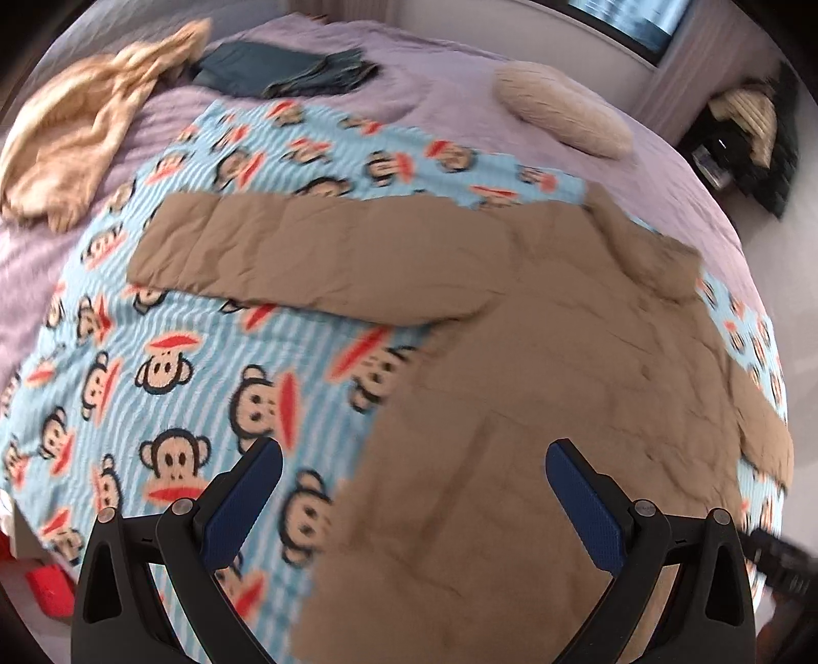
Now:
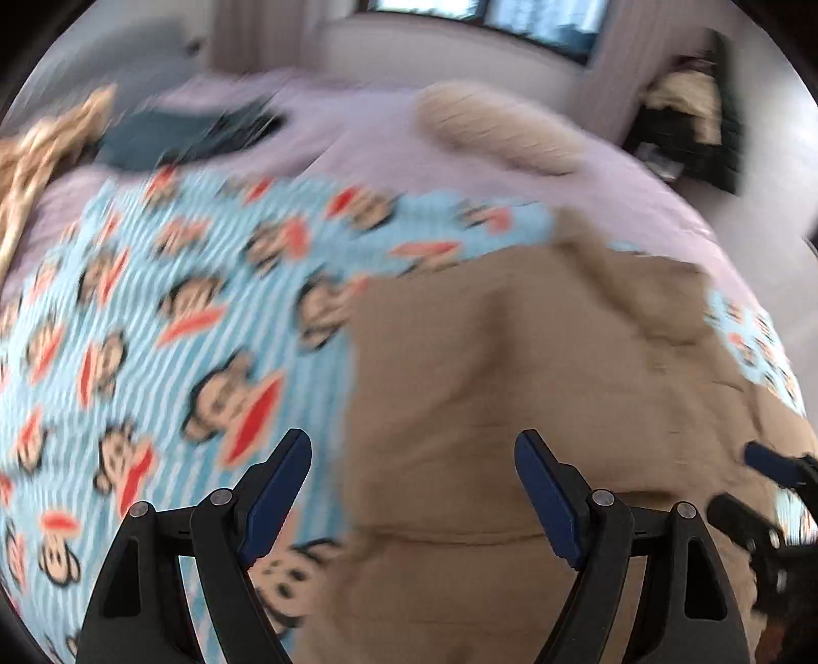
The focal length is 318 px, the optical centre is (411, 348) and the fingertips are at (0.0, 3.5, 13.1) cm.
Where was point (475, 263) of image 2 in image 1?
[526, 206]
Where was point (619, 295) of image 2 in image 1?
[621, 247]
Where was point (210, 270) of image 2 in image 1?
[339, 176]
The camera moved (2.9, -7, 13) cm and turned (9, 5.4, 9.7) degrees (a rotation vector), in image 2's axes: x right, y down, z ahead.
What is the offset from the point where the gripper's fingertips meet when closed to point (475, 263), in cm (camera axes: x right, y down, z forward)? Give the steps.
In image 1: (526, 206)
Lens distortion: too large to triangulate
Estimated depth ≈ 25.4 cm
Right of the camera ≈ 5.3 cm
Down from the camera ≈ -7.1 cm
From the fingertips = (right, down, depth) - fingertips = (5.3, -7.1, 25.4) - (0.0, 3.5, 13.1) = (5.3, -10.6, 12.3) cm
Is that point where the fingertips would close? no
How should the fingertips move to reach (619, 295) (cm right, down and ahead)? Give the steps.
In image 1: (621, 247)
Lens distortion: too large to triangulate
Estimated depth ≈ 25.3 cm
Right of the camera ≈ 19.8 cm
Down from the camera ≈ -5.1 cm
From the fingertips = (right, down, depth) - fingertips = (19.8, -5.1, 25.3) - (0.0, 3.5, 13.1) = (19.8, -8.6, 12.2) cm
Is that point where the fingertips would close? no
